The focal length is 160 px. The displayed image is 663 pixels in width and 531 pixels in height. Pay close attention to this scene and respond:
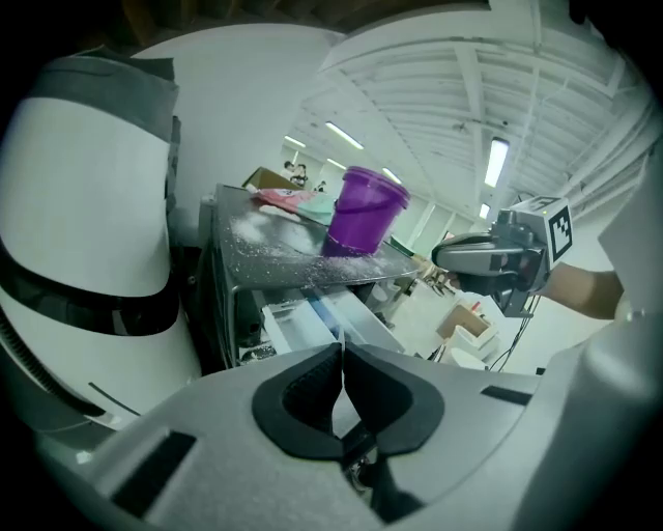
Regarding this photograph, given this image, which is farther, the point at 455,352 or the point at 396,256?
the point at 455,352

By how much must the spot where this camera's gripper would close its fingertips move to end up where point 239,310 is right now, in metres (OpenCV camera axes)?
(-0.105, -0.008, 0.028)

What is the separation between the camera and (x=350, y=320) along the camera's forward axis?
250 millimetres

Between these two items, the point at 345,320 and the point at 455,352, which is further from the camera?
the point at 455,352

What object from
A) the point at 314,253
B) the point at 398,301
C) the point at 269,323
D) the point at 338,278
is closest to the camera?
the point at 269,323

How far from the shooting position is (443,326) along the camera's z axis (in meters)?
2.20

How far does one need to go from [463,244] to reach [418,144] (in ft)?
11.69

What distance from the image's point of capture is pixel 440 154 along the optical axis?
7.514ft

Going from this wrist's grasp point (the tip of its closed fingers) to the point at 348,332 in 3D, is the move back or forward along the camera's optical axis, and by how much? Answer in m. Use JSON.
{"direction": "forward", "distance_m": 0.100}

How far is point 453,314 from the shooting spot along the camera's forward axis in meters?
2.12

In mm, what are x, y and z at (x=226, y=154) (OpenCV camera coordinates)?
(-860, -867, 913)

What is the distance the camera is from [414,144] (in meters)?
2.49

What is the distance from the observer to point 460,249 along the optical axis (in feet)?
0.50

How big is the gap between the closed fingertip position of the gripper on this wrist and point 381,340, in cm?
13.7

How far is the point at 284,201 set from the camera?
41.6cm

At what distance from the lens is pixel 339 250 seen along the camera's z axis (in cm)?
30.6

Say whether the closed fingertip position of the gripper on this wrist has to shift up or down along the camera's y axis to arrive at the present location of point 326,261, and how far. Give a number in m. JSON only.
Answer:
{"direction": "up", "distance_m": 0.059}

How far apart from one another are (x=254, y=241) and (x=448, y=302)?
481.8 centimetres

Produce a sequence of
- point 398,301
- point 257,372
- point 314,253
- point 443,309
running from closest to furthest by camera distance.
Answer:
point 257,372
point 314,253
point 398,301
point 443,309

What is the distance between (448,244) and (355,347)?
0.17 m

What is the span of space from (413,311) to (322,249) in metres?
2.83

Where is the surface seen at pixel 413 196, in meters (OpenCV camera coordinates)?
(2.939, -2.645, 5.382)

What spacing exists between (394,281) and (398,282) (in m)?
0.03

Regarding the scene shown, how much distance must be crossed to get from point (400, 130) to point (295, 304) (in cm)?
349.2

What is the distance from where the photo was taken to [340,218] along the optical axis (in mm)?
336

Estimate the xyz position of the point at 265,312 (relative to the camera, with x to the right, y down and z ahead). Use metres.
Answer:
(-0.082, 0.054, 0.166)

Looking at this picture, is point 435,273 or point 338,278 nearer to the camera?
point 338,278
